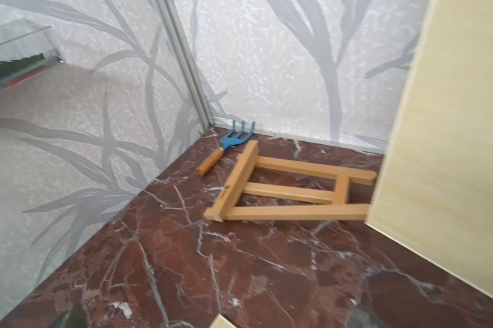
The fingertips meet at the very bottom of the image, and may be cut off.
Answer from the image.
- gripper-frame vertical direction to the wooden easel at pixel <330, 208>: down
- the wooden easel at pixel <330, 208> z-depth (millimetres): 396
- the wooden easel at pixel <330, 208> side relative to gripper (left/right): right
